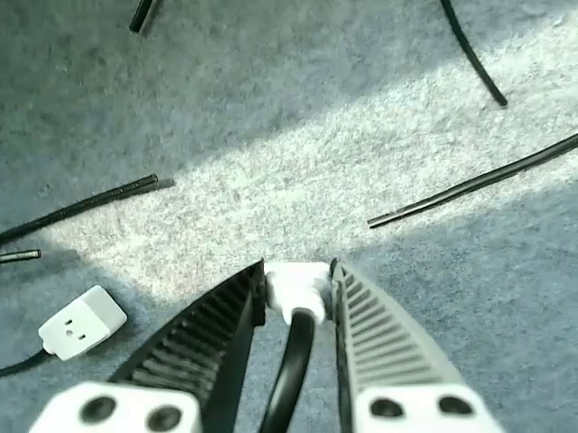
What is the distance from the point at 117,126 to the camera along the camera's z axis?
0.232m

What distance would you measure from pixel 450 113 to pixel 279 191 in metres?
0.099

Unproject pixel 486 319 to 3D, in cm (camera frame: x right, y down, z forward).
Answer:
(11.5, 6.0, 23.8)

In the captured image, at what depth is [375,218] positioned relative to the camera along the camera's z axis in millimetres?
229

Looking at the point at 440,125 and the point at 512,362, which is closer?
the point at 440,125

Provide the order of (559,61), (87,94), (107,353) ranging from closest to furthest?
(559,61)
(87,94)
(107,353)

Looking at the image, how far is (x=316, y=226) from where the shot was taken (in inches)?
9.16

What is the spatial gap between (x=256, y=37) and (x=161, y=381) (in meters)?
0.182

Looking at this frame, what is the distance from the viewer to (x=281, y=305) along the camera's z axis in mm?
127

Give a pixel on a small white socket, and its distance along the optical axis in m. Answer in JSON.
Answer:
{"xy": [82, 321], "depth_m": 0.239}

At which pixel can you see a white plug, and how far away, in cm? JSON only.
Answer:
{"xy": [295, 287], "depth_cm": 12.9}

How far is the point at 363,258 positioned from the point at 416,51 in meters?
0.113

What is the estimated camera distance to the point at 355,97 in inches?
8.46

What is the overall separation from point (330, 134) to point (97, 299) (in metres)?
0.168

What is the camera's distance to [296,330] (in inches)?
4.41

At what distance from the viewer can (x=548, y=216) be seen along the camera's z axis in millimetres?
220

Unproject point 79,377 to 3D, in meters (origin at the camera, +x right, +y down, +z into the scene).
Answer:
(-0.141, 0.109, 0.277)

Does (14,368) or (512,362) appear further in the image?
(14,368)

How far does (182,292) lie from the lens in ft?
0.827
